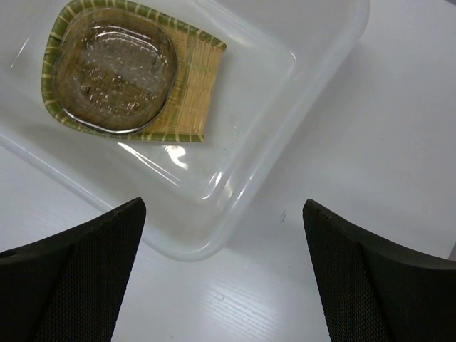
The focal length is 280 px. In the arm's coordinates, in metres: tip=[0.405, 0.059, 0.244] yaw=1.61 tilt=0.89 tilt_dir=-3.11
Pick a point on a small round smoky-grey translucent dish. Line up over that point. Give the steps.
Small round smoky-grey translucent dish: pixel (115, 71)
Spot straight below the gripper: (227, 191)
Error right in the picture ≈ -0.143 m
Error up in the picture ≈ 0.145 m
Picture right, in the arm's axes = (cos(yaw), sin(yaw)) = (cos(1.61), sin(1.61)) = (-0.039, 0.999)
Picture up, in the arm's axes = (-sin(yaw), cos(yaw)) = (-0.999, -0.039)
Move = error right * picture right + error up * picture up = -0.143 * (-0.039, 0.999) + 0.145 * (-0.999, -0.039) = (-0.139, -0.149) m
Goal = tip + move = (0.405, 0.059) + (-0.139, -0.149) = (0.266, -0.090) m
Length of the move = sqrt((-0.139)^2 + (-0.149)^2) = 0.204 m
Already lined up (within 0.02 m)? 0.204 >= 0.02, so no
